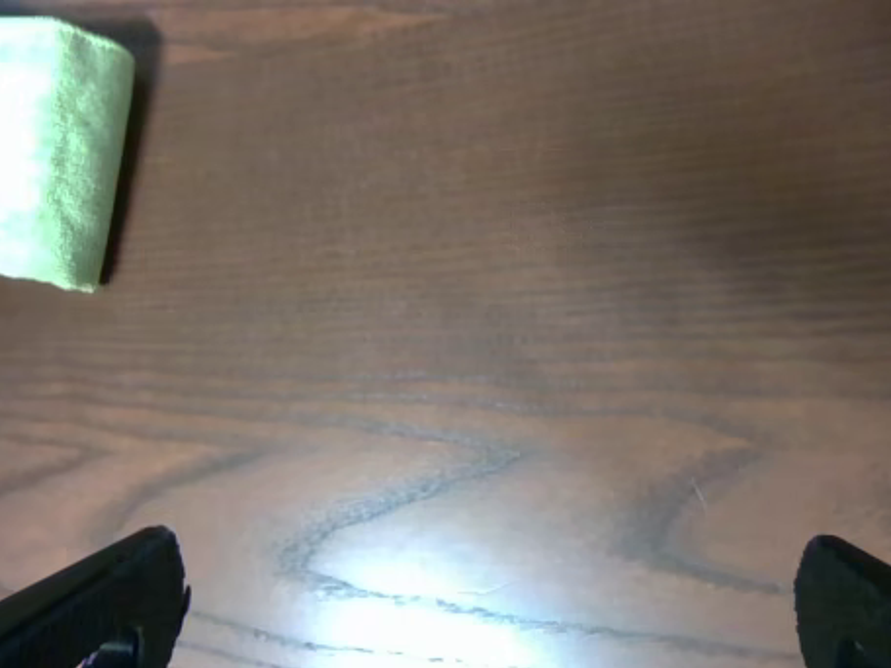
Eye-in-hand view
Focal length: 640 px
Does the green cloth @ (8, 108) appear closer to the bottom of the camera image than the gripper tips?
no
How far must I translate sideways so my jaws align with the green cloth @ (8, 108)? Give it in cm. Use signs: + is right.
-20.6
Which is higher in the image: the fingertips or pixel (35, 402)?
pixel (35, 402)
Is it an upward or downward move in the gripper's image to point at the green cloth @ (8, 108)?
up
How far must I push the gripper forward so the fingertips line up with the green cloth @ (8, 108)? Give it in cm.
21.6
